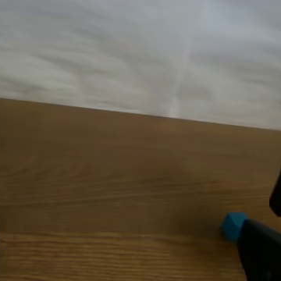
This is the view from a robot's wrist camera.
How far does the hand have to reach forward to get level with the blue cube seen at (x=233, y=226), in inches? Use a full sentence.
Along the tool axis, the blue cube seen at (x=233, y=226) sits beyond the tool tip by 7.5 in.
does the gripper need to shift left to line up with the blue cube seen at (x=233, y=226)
Nope.
